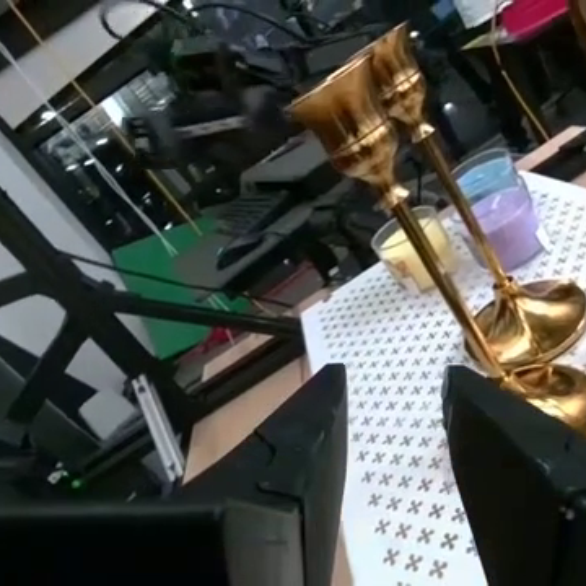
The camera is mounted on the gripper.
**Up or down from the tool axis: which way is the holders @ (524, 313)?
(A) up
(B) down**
B

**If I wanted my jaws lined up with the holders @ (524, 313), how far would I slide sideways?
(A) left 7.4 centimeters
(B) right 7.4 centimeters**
B

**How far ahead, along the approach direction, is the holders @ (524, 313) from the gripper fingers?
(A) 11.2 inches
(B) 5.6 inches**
B

